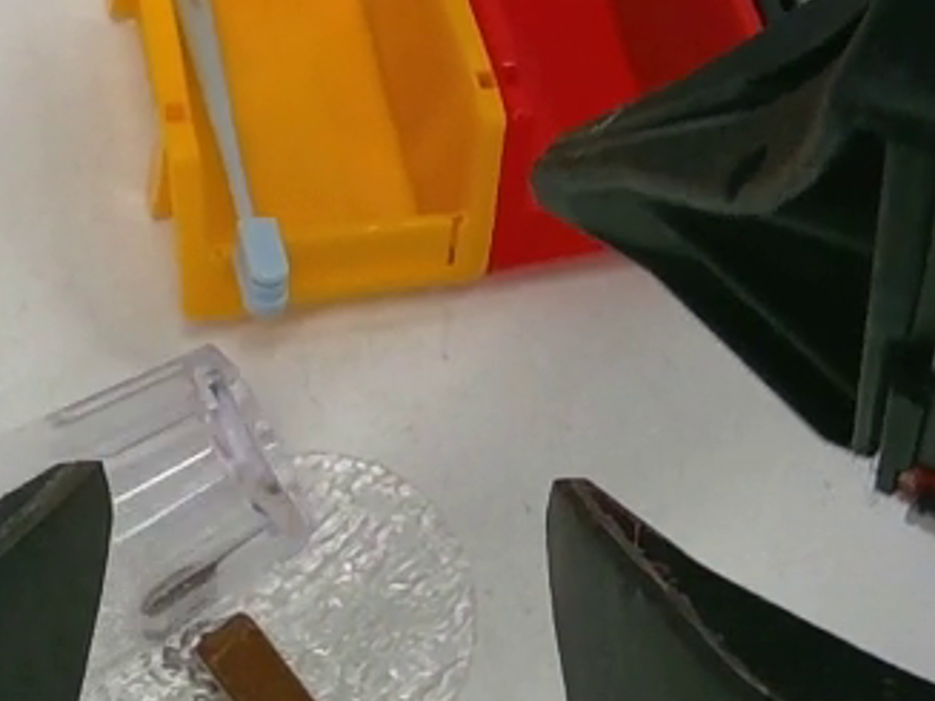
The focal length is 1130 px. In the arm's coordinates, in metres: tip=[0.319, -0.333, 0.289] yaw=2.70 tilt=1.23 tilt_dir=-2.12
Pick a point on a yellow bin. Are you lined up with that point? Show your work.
Yellow bin: at (370, 113)
Spot straight below the gripper: (146, 654)
Error right in the picture ~ 0.077 m
Error up in the picture ~ 0.225 m
Picture right, in the arm's axes = (cos(yaw), sin(yaw)) = (cos(2.70), sin(2.70)) = (-0.904, 0.427)
Picture up, in the arm's axes = (-sin(yaw), cos(yaw)) = (-0.427, -0.904)
Move = error right * picture right + error up * picture up = 0.077 * (-0.904, 0.427) + 0.225 * (-0.427, -0.904) = (-0.166, -0.171) m
Target = tip + move = (0.319, -0.333) + (-0.166, -0.171) = (0.153, -0.504) m
Distance to move = sqrt((-0.166)**2 + (-0.171)**2) = 0.238 m
Lined up (within 0.02 m)? 0.238 >= 0.02, so no
